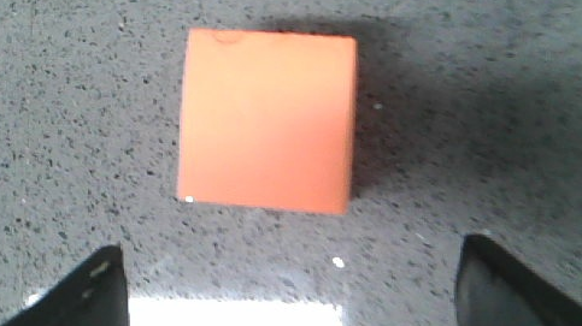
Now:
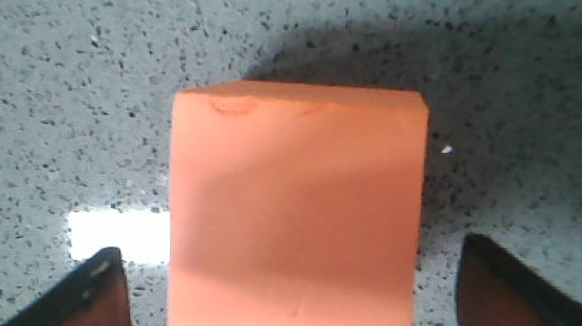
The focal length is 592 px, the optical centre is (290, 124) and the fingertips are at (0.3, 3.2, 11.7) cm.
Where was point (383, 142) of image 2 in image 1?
[327, 60]
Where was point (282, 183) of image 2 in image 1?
[259, 88]
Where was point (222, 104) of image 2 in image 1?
[221, 36]
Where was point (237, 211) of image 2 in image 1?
[229, 106]
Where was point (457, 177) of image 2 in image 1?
[385, 126]
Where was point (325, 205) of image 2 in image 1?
[288, 103]
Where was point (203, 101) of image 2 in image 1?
[208, 34]
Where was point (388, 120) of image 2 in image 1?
[330, 47]
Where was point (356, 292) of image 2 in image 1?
[309, 161]
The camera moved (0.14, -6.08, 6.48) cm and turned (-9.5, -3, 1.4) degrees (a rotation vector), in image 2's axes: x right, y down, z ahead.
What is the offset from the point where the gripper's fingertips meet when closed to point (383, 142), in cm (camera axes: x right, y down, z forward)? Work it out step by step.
Match in image 1: (327, 60)
Lens distortion: small
With the camera's turn undone = (327, 60) rotated by (9.5, 3, -1.4) degrees = (357, -44)
Shift in y = -44 - 142 = -186 px
Pixels from centre = -44 - 124 = -168 px
Depth = (focal length · move down - pixels from centre · move ahead) / shift = (592 · (-6.08) - (-168) · 6.48) / (-186) = (-3599.36 - (-1088.64)) / (-186) = -2510.72 / (-186) = 13.5 cm
Right of the camera = (x - centre x) · depth / focal length = (383 - 290) · 13.5 / 592 = 2.1 cm
Down from the camera = (y - centre y) · depth / focal length = (142 - 124) · 13.5 / 592 = 0.4 cm
Offset = (right, down, depth) - fingertips = (2.1, 0.4, 13.5) - (0.3, 3.2, 11.7) = (1.8, -2.8, 1.8) cm
Between the fingers? no
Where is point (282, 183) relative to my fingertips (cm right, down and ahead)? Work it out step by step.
Match in image 1: (259, 88)
Lens distortion: small
With the camera's turn undone = (259, 88) rotated by (9.5, 3, -1.4) degrees = (288, -12)
Shift in y = -12 - 183 = -195 px
Pixels from centre = -12 - 124 = -136 px
Depth = (focal length · move down - pixels from centre · move ahead) / shift = (592 · (-6.08) - (-136) · 6.48) / (-195) = (-3599.36 - (-881.28)) / (-195) = -2718.08 / (-195) = 13.9 cm
Right of the camera = (x - centre x) · depth / focal length = (282 - 290) · 13.9 / 592 = -0.2 cm
Down from the camera = (y - centre y) · depth / focal length = (183 - 124) · 13.9 / 592 = 1.4 cm
Offset = (right, down, depth) - fingertips = (-0.2, 1.4, 13.9) - (0.3, 3.2, 11.7) = (-0.5, -1.8, 2.2) cm
Between the fingers? no
